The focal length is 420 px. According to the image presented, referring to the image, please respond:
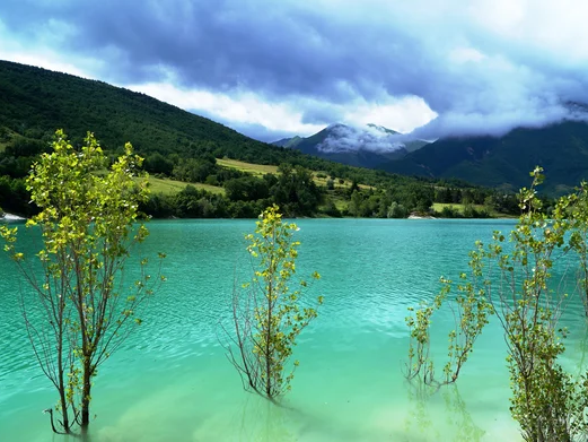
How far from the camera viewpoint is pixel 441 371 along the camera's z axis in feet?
53.0

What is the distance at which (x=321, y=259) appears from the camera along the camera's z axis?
168ft

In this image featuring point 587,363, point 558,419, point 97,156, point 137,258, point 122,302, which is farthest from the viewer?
point 137,258

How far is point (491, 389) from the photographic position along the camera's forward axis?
47.8 ft

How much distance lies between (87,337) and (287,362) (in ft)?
28.8

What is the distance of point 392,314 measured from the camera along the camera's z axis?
83.4 ft

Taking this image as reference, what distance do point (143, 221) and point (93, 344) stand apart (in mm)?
3332

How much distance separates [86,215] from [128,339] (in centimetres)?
1240

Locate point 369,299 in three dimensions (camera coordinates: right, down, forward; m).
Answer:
(5.31, 5.48, 29.52)

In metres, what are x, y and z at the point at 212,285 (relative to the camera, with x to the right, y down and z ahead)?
(-6.58, 5.21, 33.84)

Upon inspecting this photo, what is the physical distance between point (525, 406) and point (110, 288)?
980 cm

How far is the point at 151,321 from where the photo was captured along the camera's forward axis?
2324 centimetres

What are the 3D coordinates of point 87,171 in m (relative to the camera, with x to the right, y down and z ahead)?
(-5.07, -1.21, 10.23)

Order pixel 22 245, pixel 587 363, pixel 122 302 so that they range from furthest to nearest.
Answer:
1. pixel 22 245
2. pixel 122 302
3. pixel 587 363

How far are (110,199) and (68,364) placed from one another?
10.6 meters

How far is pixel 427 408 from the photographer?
13.0 metres

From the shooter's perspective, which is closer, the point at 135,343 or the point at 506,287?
the point at 135,343

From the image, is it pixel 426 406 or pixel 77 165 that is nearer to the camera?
pixel 77 165

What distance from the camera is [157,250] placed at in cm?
5716

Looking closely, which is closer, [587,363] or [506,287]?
[587,363]

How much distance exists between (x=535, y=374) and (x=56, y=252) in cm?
1074

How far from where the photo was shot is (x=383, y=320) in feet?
79.1

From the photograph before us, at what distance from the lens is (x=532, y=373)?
8.97m
